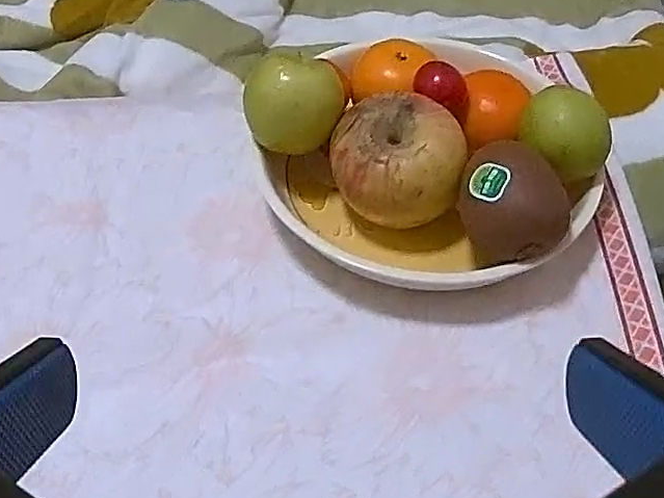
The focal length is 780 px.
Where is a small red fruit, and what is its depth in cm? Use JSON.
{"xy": [440, 83], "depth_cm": 42.8}
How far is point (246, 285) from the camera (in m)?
0.403
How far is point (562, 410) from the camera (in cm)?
34.5
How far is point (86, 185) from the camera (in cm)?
45.6
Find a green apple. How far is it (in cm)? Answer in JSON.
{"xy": [295, 97], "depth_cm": 40.8}
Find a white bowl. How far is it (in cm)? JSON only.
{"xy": [428, 285], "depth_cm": 36.9}
